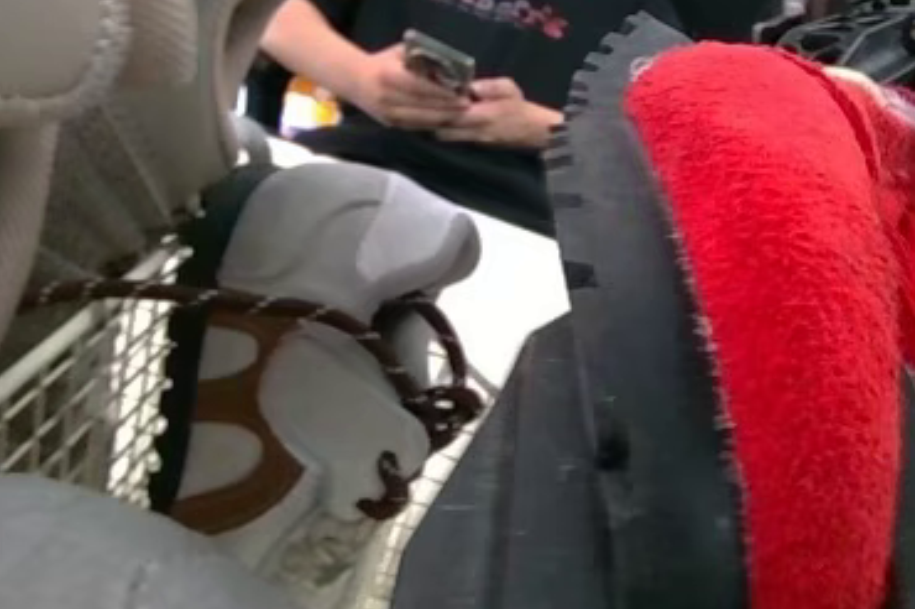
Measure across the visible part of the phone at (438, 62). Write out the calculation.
Physical span ≈ 8.0 cm
Edge pixels: (404, 47), (474, 78)
Span in pixels = √((474 - 404)² + (78 - 47)²) = 77 px
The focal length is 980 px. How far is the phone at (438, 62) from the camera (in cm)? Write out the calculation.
Distance = focal length × physical span / span in pixels = 980 × 8.0 / 77 = 101.8 cm
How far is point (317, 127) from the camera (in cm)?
115.0
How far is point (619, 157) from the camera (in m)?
0.082
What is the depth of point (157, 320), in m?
0.242
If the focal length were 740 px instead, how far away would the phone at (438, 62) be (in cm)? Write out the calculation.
Distance = focal length × physical span / span in pixels = 740 × 8.0 / 77 = 76.9 cm
